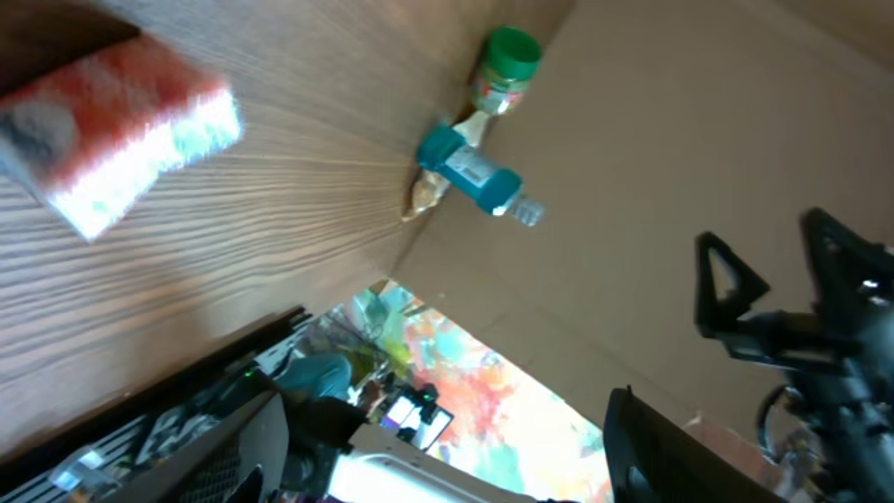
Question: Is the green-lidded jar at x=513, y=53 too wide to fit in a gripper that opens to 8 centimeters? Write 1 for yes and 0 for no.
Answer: 0

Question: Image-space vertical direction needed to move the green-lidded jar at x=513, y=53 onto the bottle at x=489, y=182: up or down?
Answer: down

